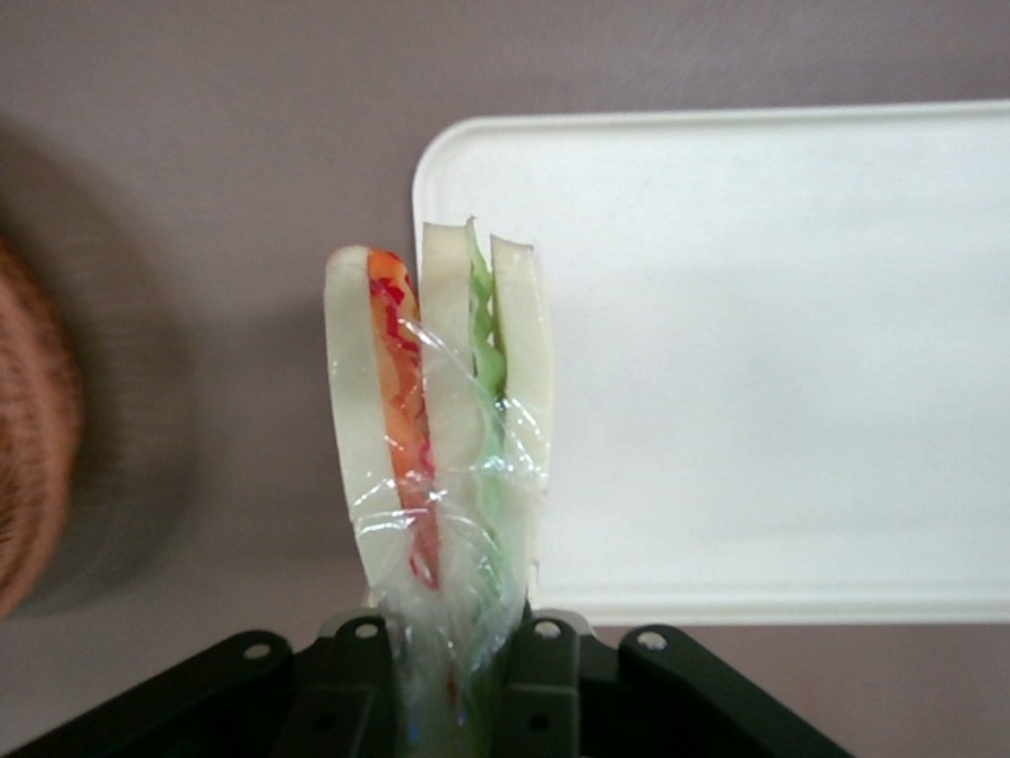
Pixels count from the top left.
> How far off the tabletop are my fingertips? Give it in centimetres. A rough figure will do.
Approx. 17 centimeters.
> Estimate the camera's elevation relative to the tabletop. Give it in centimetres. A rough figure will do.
Approx. 31 centimeters.
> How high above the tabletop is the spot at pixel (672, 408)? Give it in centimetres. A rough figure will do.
Approx. 0 centimeters.
